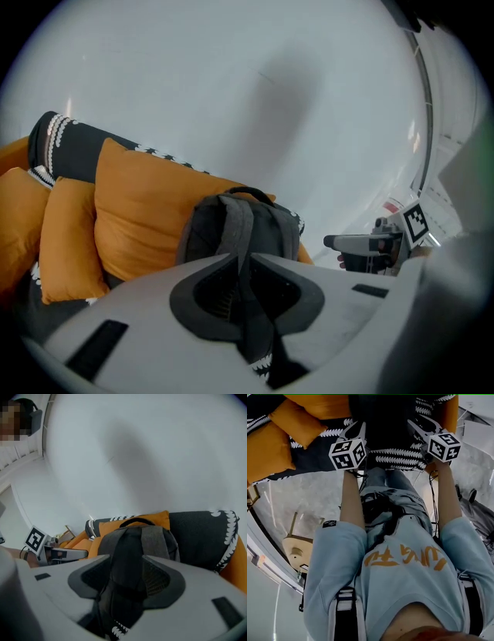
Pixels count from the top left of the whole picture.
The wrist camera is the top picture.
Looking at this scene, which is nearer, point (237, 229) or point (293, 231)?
point (237, 229)

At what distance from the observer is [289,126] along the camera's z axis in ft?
1.218

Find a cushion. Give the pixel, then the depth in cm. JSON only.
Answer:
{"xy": [146, 207], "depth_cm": 23.9}

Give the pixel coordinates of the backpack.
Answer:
(271,227)

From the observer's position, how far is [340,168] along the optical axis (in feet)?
1.682

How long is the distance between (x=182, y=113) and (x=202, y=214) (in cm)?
34.1

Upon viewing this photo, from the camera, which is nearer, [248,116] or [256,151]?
[248,116]

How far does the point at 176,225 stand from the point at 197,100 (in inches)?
14.67

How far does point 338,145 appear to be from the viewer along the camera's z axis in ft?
1.456

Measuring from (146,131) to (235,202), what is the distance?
400 mm

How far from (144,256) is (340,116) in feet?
2.786

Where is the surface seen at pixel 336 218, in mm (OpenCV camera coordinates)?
(656, 151, 723)

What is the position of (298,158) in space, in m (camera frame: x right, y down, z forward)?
(0.212, -0.160, 0.445)

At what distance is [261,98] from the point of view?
12.27 inches

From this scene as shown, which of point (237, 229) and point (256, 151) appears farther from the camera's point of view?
point (256, 151)

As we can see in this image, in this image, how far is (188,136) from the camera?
333 millimetres

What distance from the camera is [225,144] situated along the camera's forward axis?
14.61 inches

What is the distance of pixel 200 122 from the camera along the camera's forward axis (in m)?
0.321

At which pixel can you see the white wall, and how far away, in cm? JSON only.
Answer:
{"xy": [230, 92], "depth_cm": 28.8}

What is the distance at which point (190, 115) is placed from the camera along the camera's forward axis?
0.302 meters
